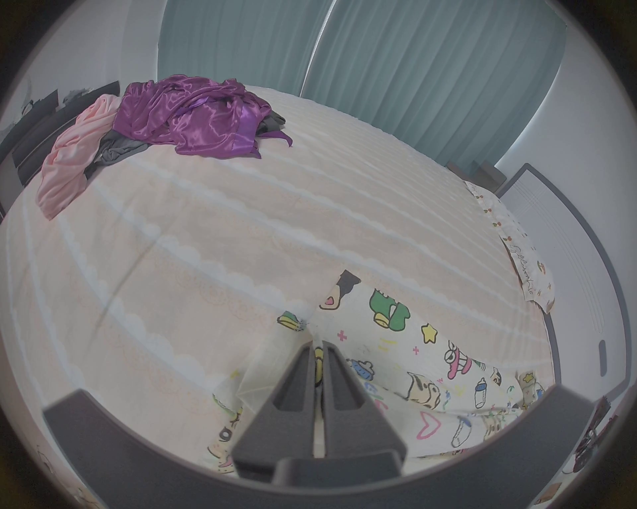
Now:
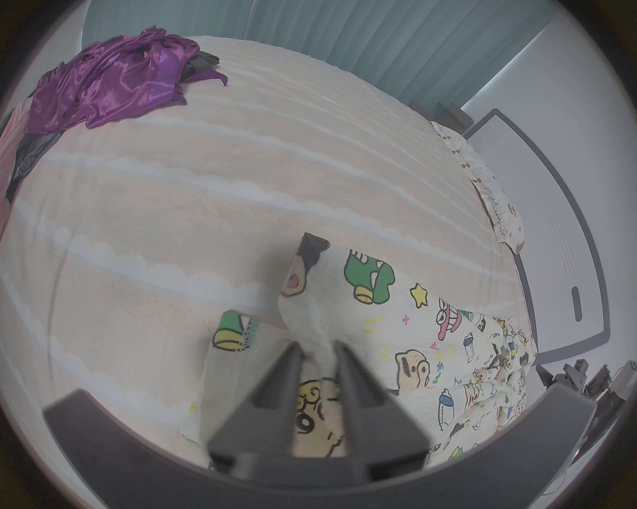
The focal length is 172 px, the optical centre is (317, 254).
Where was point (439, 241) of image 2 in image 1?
[456, 294]
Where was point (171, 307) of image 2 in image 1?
[238, 302]
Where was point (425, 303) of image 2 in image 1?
[433, 341]
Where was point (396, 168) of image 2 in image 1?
[423, 228]
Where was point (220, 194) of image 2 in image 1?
[285, 235]
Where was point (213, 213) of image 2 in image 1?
[279, 247]
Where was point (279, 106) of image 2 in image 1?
[331, 171]
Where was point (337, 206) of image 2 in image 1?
[368, 256]
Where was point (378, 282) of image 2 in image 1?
[395, 314]
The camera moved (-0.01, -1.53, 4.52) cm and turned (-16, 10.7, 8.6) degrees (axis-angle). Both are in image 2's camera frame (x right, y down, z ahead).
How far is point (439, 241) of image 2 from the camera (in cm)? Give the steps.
Same point in image 1: (456, 294)
Lens distortion: too large to triangulate
Estimated depth ≈ 20.9 cm
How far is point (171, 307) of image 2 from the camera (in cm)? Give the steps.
Same point in image 1: (238, 302)
Lens distortion: too large to triangulate
Estimated depth ≈ 7.6 cm
